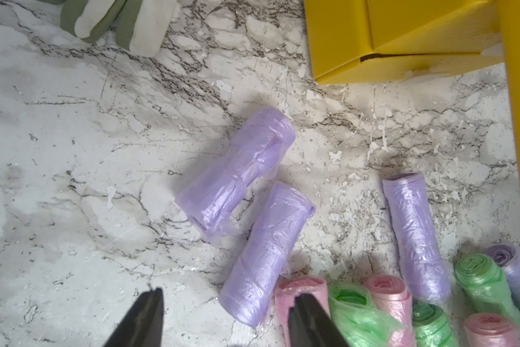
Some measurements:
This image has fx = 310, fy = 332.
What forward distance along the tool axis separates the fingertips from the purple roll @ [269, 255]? 10.1 centimeters
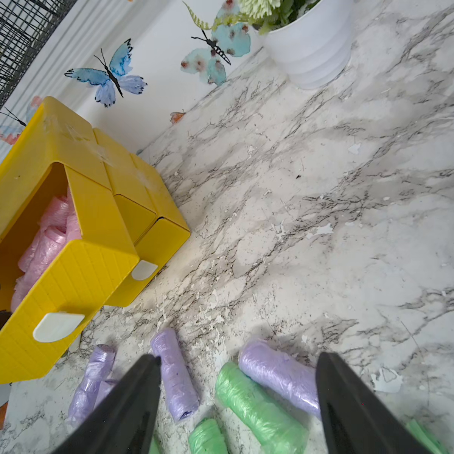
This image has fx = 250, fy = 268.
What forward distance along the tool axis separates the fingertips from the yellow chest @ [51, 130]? 26.3 centimeters
